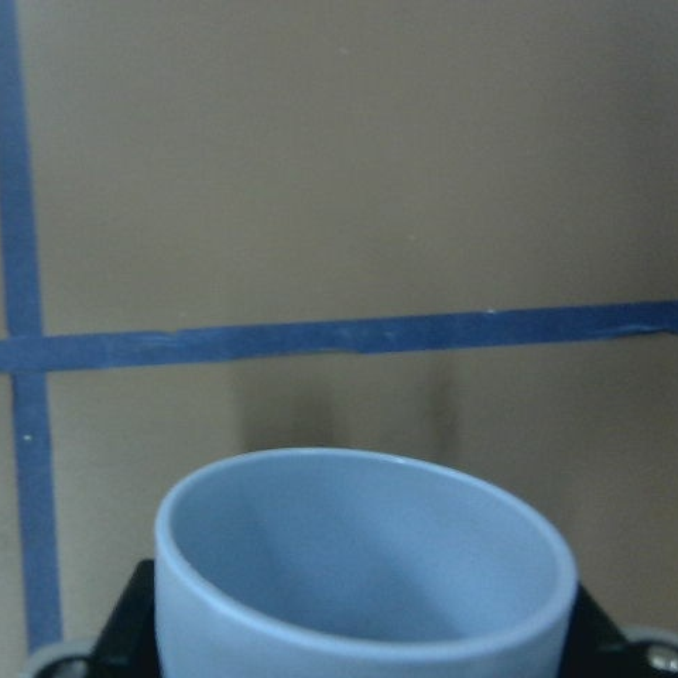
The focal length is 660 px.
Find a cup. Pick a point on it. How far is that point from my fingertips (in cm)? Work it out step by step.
Where the fingertips would meet: pixel (341, 577), depth ≈ 16.0 cm
Cup: pixel (312, 561), depth ≈ 16.9 cm
Ahead = object depth − fingertip depth = 16.9 − 16.0 = 0.9 cm
Right of the fingertips ≈ -0.7 cm
Down from the fingertips ≈ -0.1 cm
Distance = √(ahead² + right² + down²) = √(0.9² + (-0.7)² + (-0.1)²) = 1.1 cm
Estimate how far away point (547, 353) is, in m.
0.186
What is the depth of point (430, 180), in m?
0.184
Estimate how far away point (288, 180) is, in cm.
18.3
